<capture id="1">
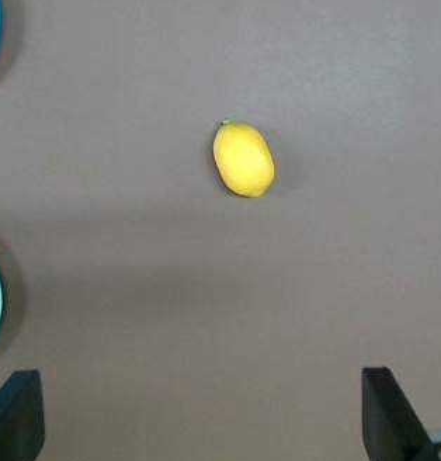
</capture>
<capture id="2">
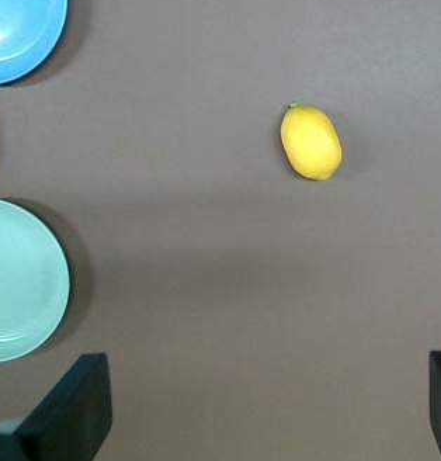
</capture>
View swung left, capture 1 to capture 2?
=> Yes.
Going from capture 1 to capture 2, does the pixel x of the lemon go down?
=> No.
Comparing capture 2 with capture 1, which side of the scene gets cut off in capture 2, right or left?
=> Right.
